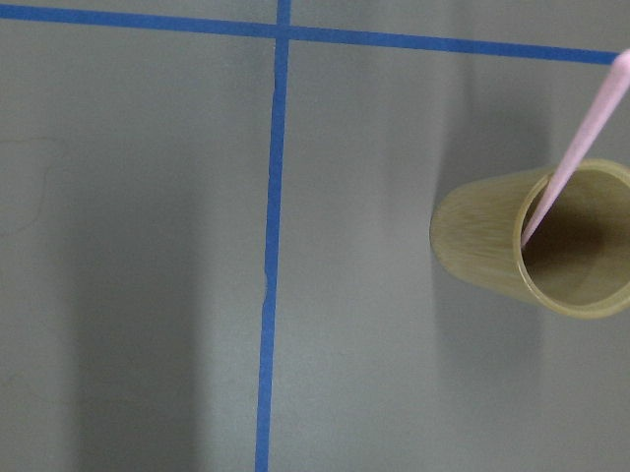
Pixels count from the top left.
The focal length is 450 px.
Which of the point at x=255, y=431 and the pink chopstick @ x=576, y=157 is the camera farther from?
The point at x=255, y=431

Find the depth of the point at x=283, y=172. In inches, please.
13.6 inches

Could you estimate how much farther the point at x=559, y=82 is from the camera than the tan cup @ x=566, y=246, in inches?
2.1 inches

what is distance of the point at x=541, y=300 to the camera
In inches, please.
9.2 inches

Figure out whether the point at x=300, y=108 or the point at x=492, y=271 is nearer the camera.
The point at x=492, y=271

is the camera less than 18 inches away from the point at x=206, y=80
Yep

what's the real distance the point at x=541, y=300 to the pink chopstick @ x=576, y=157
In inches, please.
2.9 inches

